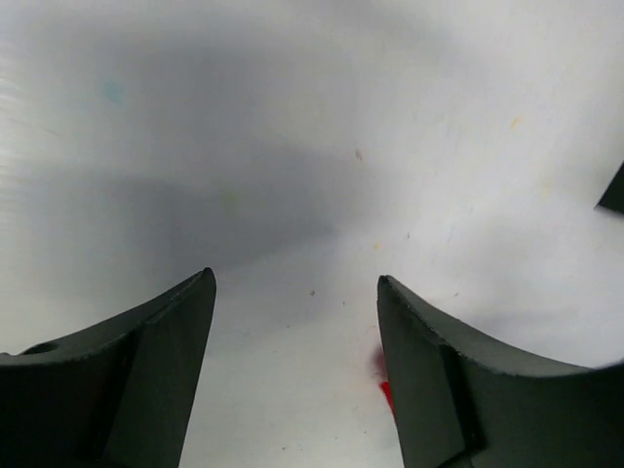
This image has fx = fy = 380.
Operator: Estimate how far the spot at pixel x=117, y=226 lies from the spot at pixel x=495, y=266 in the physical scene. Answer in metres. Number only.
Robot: 0.244
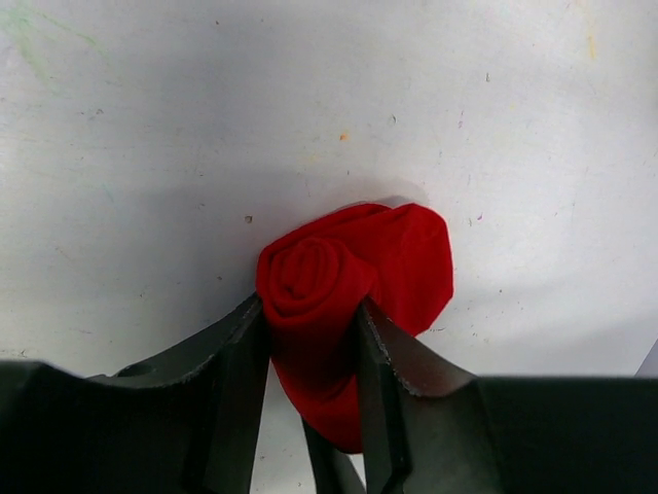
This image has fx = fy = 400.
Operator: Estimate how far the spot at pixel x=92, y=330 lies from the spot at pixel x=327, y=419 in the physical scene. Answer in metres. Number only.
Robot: 0.089
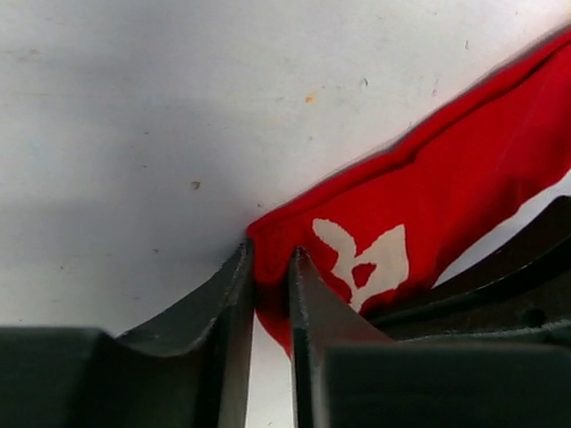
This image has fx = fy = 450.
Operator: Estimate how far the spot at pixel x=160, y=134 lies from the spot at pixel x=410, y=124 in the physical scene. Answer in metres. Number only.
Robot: 0.097
